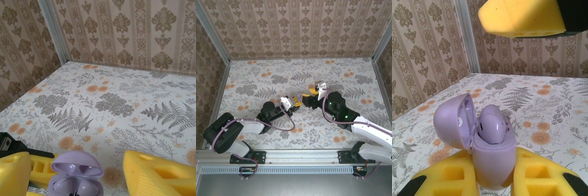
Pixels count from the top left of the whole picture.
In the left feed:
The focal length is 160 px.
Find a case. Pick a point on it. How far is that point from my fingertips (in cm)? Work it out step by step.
Where the fingertips would meet: pixel (77, 158), depth ≈ 9.3 cm
Case: pixel (76, 179), depth ≈ 13.9 cm
Forward = object depth - fingertip depth = 13.9 - 9.3 = 4.6 cm
Right of the fingertips ≈ 0.0 cm
Down from the fingertips ≈ 3.6 cm
Straight-line distance = √(forward² + right² + down²) = √(4.6² + 0.0² + 3.6²) = 5.8 cm
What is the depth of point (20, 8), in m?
0.675
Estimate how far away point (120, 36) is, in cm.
60.8
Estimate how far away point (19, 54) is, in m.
0.721
